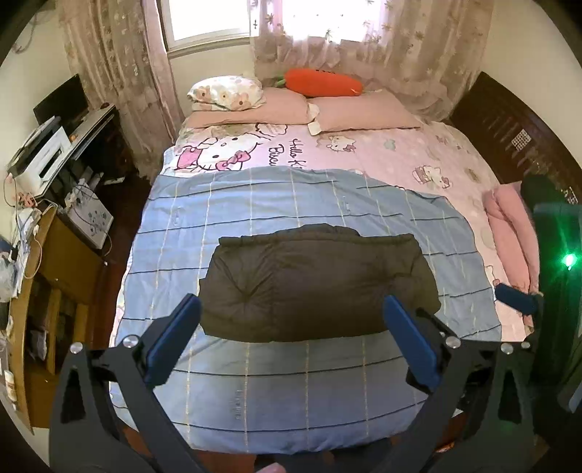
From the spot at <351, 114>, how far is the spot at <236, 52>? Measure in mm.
799

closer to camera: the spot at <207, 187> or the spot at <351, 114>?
spot at <207, 187>

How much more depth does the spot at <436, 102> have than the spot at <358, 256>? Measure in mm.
642

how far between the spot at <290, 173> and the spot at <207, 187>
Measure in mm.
324

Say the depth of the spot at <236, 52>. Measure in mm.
989

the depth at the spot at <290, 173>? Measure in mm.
844

